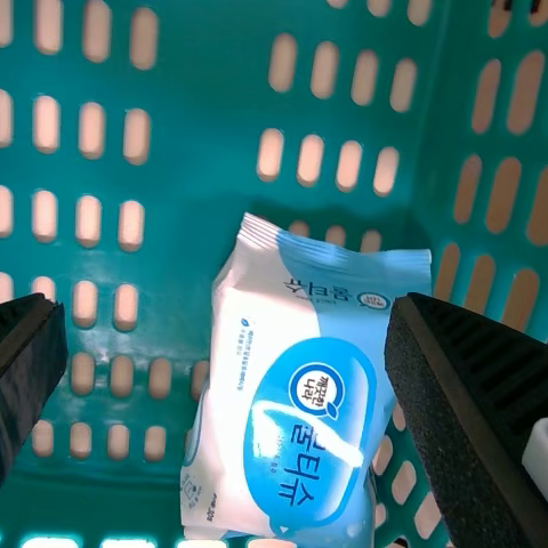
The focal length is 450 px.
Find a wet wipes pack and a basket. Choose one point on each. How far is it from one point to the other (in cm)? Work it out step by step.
Wet wipes pack: at (296, 405), depth ≈ 16.0 cm
Basket: at (86, 145), depth ≈ 17.4 cm
Gap across the image ≈ 12.7 cm
Depth gap = 17.4 - 16.0 = 1.4 cm
Straight-line distance = √(gap across the image² + depth gap²) = √(12.7² + 1.4²) = 12.8 cm
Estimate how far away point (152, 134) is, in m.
0.18
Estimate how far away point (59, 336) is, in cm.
11.1
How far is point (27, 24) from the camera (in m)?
0.16
